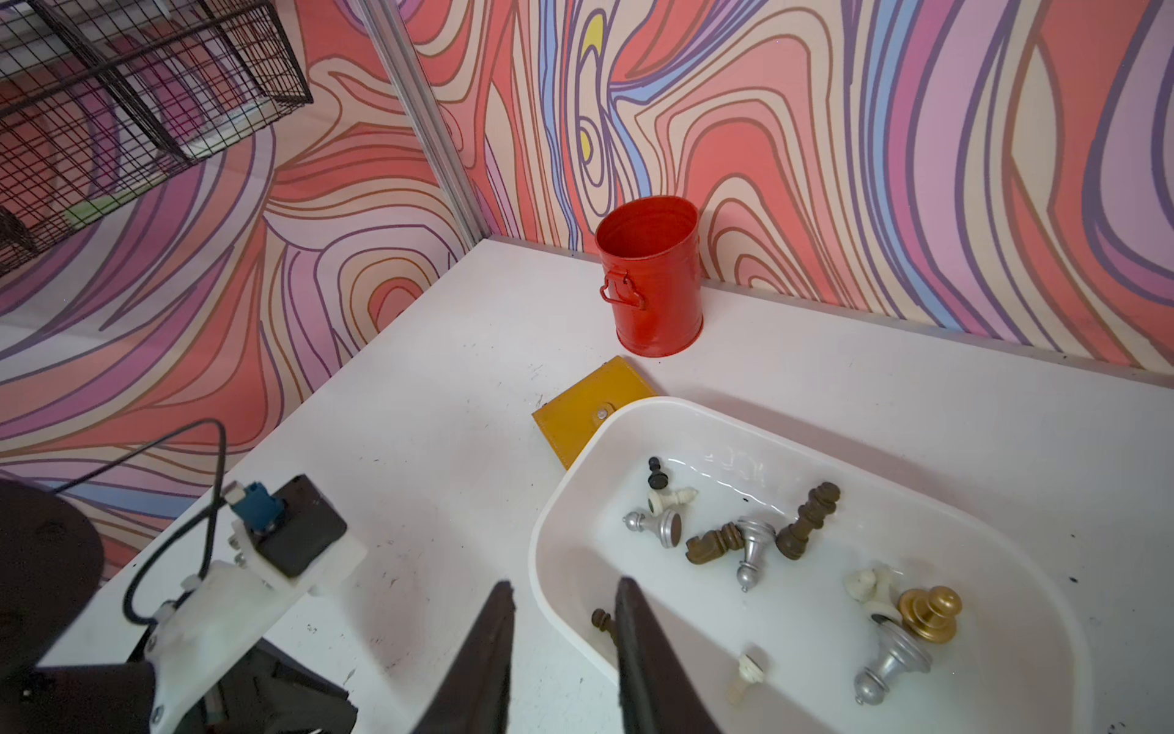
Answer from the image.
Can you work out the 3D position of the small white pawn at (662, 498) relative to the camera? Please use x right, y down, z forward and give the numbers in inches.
[3.0, 3.8, 12.6]

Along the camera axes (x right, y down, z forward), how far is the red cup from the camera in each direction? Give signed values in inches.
[3.3, -5.0, 17.0]

